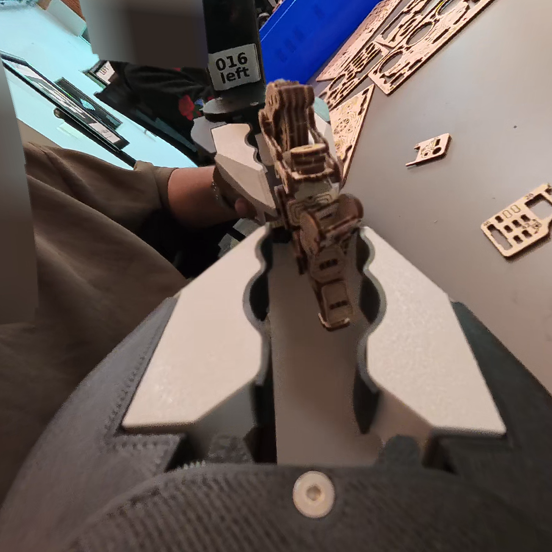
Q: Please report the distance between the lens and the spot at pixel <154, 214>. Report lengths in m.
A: Roughly 0.463m from the viewpoint.
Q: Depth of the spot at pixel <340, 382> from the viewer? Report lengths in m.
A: About 0.203m.
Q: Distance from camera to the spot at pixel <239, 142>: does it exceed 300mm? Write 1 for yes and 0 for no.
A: 0
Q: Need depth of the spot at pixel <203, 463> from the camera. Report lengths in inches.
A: The depth is 2.8in.
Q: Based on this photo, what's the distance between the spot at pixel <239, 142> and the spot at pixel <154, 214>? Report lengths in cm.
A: Somewhere around 28.7cm.
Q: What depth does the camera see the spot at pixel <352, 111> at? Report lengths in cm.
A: Close to 39.0cm.
